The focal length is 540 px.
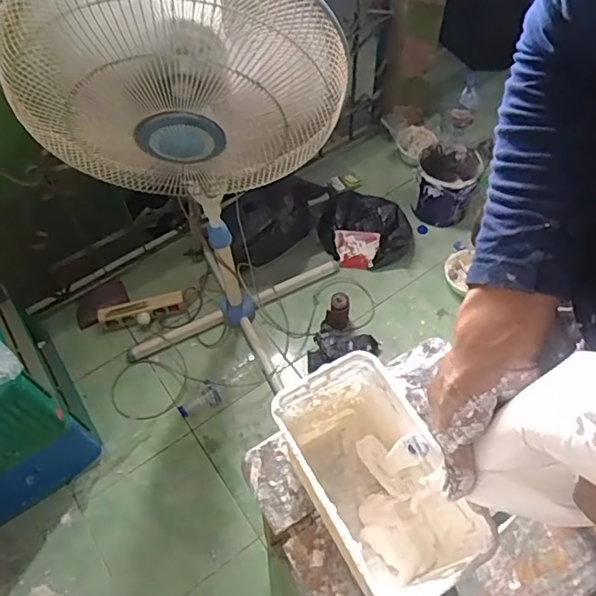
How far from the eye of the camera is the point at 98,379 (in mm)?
1371

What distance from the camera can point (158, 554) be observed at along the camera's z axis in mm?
1193

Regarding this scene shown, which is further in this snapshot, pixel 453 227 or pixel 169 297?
pixel 453 227

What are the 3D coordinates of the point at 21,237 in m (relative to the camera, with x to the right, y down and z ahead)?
(-0.640, -0.140, 1.244)

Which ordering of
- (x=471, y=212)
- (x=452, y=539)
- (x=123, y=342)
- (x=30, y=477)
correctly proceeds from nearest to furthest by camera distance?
1. (x=452, y=539)
2. (x=30, y=477)
3. (x=123, y=342)
4. (x=471, y=212)

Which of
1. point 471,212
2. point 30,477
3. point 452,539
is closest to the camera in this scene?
point 452,539

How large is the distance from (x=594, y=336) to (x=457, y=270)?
1.14 m

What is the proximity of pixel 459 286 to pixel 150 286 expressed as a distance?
2.885ft

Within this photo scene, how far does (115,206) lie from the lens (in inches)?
53.00

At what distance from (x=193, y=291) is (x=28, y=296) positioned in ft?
1.39

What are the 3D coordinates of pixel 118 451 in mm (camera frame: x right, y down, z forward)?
(-423, 360, 1271)

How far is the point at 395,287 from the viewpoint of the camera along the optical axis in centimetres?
155.5

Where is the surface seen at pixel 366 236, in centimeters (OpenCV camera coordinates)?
(19.9, -17.8, 155.8)

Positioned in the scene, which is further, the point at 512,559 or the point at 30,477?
the point at 30,477

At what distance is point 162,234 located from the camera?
1.58m

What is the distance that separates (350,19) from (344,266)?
0.73m

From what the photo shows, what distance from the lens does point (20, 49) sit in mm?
572

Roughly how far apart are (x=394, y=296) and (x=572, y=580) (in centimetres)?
105.1

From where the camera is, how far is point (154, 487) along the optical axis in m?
1.25

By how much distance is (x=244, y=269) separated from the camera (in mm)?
1470

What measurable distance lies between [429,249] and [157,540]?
3.651ft

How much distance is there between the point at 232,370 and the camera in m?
1.37

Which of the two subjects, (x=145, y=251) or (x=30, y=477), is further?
(x=145, y=251)
